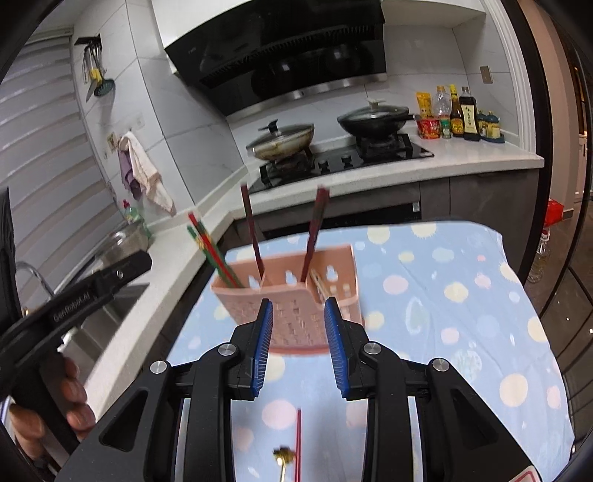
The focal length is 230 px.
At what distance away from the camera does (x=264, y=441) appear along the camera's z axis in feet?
0.721

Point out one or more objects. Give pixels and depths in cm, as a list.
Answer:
- holder (292, 296): 25.4 cm
- loose red chopstick (298, 443): 21.0 cm

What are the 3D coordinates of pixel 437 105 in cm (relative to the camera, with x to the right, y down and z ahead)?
(74.7, -77.1, 87.8)

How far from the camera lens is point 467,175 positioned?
0.604 metres

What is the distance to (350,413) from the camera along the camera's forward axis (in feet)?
0.750

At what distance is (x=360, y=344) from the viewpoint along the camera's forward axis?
0.084 meters

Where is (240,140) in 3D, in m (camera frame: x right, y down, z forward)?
(-0.338, -0.636, 1.212)

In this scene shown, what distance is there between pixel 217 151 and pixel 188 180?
0.315m

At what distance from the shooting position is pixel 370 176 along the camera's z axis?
678 mm

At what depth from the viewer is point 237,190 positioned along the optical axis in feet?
3.371

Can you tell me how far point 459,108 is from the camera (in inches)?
28.91

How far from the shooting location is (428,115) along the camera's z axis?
921 millimetres

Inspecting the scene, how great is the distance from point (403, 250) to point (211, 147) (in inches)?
37.74

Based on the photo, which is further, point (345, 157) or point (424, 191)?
point (345, 157)

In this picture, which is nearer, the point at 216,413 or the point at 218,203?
the point at 216,413

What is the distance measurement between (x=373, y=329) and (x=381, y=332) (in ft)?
0.049

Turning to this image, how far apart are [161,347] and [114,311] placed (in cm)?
40.5

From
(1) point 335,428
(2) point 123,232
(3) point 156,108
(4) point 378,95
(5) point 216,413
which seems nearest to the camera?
(5) point 216,413
